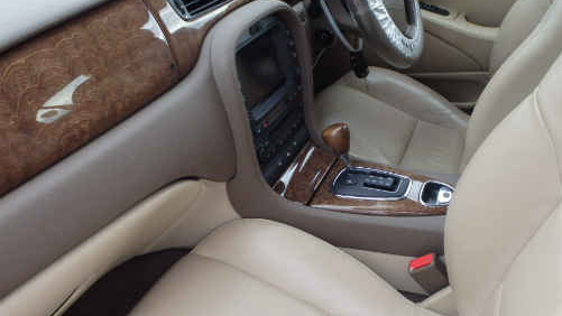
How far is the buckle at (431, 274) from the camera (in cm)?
90.9
